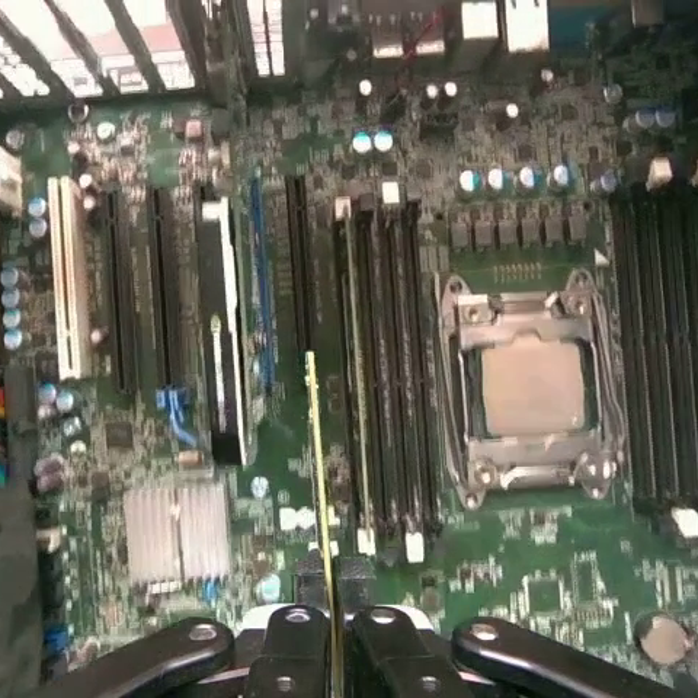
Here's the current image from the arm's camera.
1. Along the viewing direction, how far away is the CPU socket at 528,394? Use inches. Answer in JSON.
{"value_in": 9.8}
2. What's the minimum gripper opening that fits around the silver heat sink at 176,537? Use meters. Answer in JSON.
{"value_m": 0.044}
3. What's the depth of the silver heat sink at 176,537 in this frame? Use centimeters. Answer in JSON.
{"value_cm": 24.8}
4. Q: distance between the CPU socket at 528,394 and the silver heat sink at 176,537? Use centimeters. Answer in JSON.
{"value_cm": 16.4}
